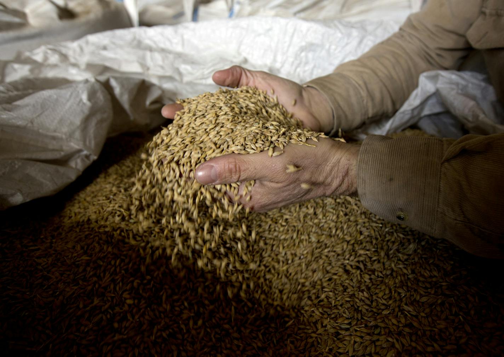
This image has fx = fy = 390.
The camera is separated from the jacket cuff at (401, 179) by 0.451 meters.
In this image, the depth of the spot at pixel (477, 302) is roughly 0.448 meters.
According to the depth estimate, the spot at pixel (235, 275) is 0.524 meters from the camera.
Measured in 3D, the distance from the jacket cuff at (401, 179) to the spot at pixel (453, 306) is 0.159 meters.
